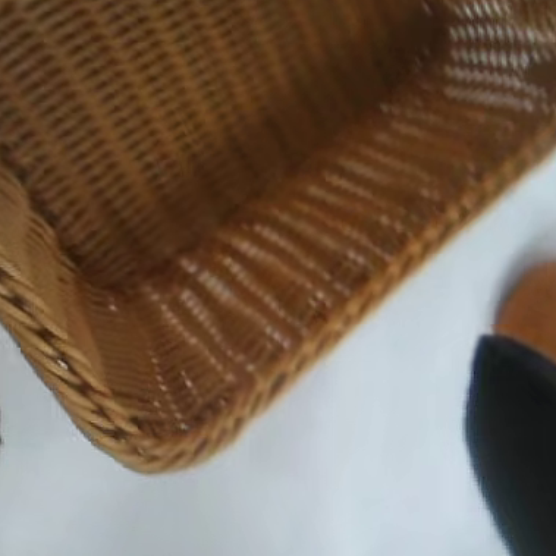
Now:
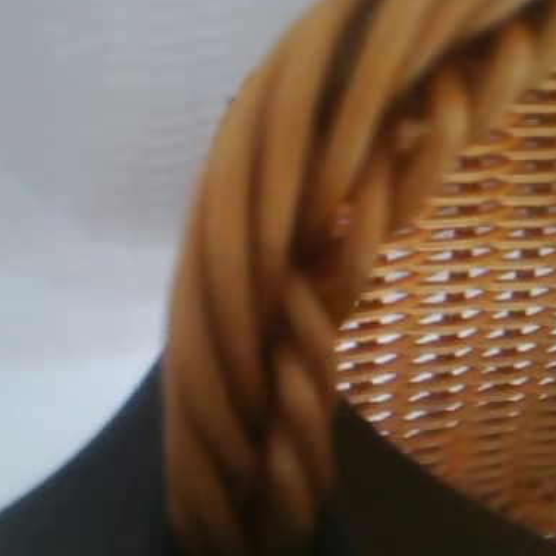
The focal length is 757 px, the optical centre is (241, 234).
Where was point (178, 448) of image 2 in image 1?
on the gripper
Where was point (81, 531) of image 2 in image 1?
on the gripper
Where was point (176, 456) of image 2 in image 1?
on the gripper
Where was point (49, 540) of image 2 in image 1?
on the gripper
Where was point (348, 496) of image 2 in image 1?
on the gripper
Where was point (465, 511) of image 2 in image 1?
on the gripper
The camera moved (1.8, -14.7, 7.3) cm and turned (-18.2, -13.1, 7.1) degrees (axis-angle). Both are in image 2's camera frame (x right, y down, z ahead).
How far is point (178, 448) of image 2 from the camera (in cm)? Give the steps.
In image 1: it moves with the camera, so can't triangulate
Depth ≈ 8.4 cm
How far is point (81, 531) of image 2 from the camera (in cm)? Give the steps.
In image 1: it moves with the camera, so can't triangulate
Depth ≈ 6.5 cm
